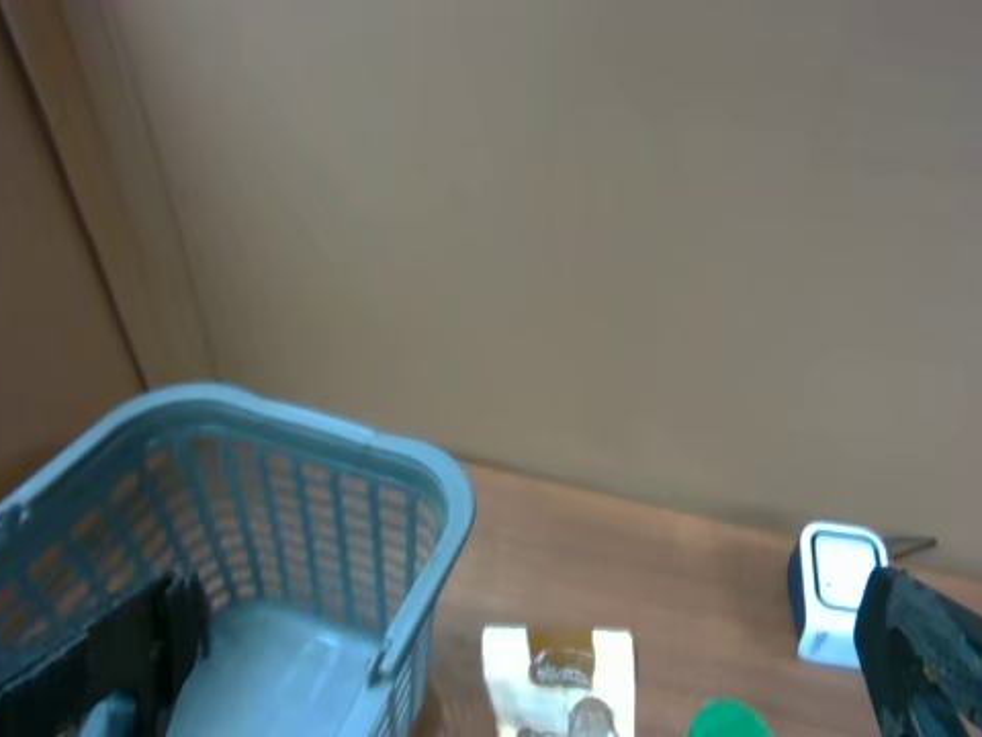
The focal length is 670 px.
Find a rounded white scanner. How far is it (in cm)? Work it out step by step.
Position in the image: (837, 555)
Opposite edges: (811, 659), (848, 525)
Apparent span = sqrt((848 - 811)**2 + (659 - 525)**2) = 139 px
Physical span ~ 14.3 cm
Distance = focal length * physical span / apparent span = 670 * 14.3 / 139 = 68.9 cm
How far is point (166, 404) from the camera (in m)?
0.539
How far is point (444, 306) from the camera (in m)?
0.765
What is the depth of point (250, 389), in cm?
93.4
